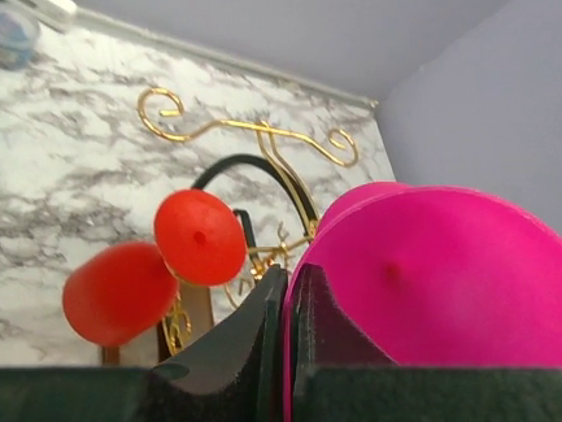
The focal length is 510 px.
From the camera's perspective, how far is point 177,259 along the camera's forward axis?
35.0 centimetres

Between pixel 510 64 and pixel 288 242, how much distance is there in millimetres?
549

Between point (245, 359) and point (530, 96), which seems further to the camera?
point (530, 96)

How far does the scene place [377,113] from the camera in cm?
116.7

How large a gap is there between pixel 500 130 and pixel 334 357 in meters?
0.969

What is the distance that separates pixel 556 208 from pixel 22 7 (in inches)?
34.34

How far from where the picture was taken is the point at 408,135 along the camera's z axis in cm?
110.7

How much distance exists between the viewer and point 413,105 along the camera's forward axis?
110.3 centimetres

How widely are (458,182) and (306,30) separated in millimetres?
418

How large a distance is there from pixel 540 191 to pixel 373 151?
342 millimetres

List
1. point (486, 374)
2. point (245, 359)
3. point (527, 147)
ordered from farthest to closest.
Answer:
1. point (527, 147)
2. point (245, 359)
3. point (486, 374)

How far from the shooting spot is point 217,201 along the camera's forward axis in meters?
0.392

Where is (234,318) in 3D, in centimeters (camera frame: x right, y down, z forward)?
(-0.9, 2.1, 10.1)

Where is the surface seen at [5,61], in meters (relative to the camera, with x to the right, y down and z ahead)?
(-0.329, -0.179, 0.630)

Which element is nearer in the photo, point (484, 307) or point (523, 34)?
point (484, 307)

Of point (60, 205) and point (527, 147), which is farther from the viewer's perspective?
point (527, 147)

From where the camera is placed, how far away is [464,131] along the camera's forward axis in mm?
1000

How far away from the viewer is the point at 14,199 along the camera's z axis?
582 millimetres

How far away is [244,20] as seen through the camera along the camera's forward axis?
2.805 ft

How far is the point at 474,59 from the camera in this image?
0.994 metres

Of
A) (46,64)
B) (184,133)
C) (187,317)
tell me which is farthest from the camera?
(184,133)

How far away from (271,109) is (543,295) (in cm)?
81.0

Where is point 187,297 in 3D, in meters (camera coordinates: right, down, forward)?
(-0.114, 0.107, 0.638)
